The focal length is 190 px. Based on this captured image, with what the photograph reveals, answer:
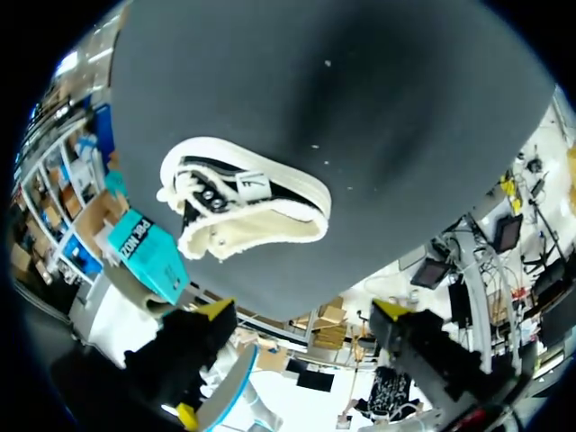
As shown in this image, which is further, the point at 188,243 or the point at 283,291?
the point at 283,291

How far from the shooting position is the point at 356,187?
22.1 centimetres

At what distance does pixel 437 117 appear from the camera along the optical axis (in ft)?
0.418

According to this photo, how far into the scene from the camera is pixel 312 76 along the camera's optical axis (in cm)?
13.8

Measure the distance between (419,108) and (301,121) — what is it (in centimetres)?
12.7

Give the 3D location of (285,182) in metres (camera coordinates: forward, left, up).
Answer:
(0.209, 0.017, 0.055)

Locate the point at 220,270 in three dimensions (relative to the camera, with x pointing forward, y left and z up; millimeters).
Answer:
(521, 239, -120)

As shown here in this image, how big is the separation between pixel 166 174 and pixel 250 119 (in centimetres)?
14.8

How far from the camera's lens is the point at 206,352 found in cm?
5.9

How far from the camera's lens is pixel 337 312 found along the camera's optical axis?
1862mm

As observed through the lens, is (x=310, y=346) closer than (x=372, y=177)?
No

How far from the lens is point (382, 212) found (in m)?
0.236

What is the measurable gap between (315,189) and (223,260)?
0.354 m

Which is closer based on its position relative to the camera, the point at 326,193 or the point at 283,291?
the point at 326,193

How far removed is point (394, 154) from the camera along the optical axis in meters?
0.175

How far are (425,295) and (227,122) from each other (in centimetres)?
229.3

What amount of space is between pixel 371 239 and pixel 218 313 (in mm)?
249

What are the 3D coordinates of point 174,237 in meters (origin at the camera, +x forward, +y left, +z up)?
(0.463, 0.371, -0.020)

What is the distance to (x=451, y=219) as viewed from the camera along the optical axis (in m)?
0.204

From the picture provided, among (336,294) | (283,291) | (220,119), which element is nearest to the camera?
(220,119)

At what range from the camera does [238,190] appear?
0.621 ft

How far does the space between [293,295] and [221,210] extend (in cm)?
38.7

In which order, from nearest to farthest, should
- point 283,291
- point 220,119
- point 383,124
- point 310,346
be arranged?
1. point 383,124
2. point 220,119
3. point 283,291
4. point 310,346
